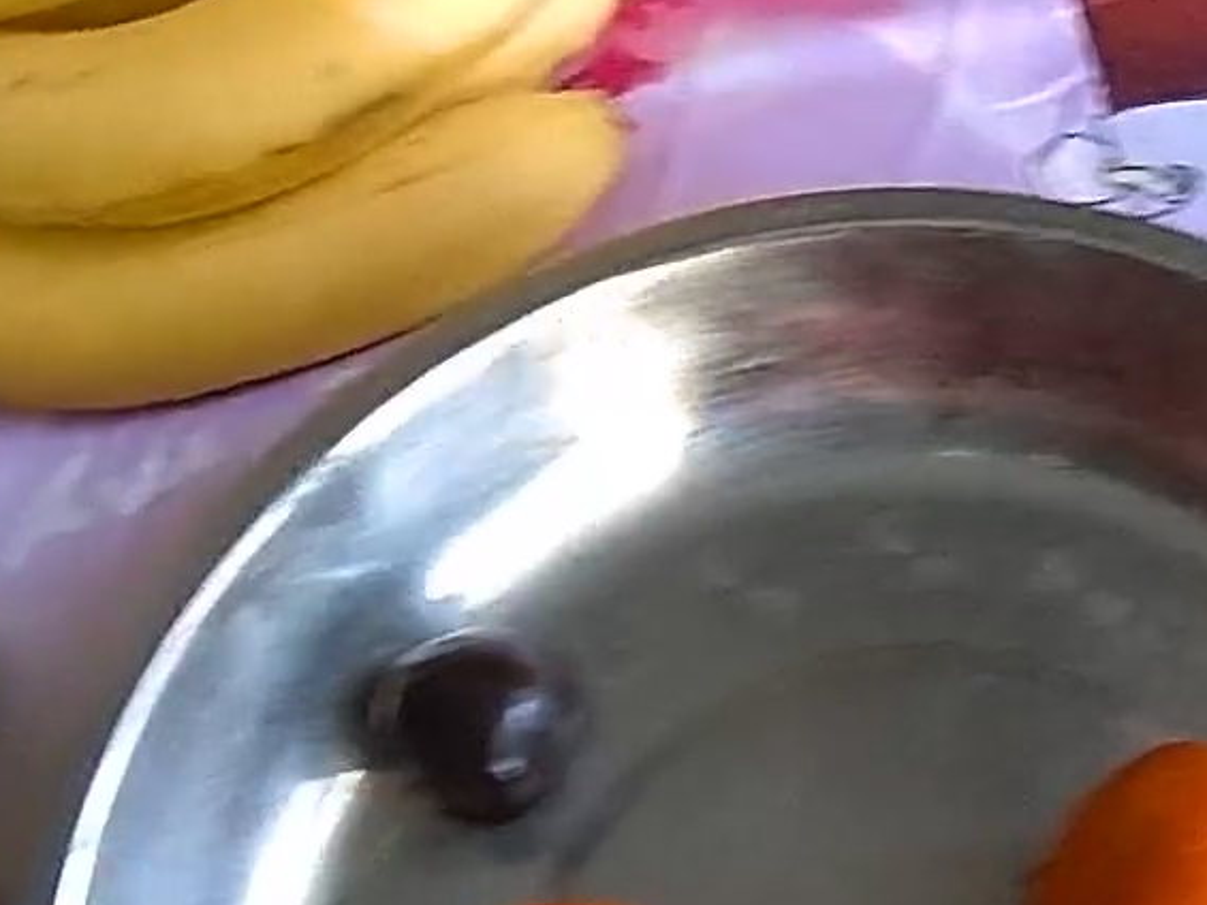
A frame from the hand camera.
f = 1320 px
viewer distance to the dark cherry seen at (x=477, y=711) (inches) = 6.9
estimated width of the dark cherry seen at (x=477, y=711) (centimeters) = 2.9
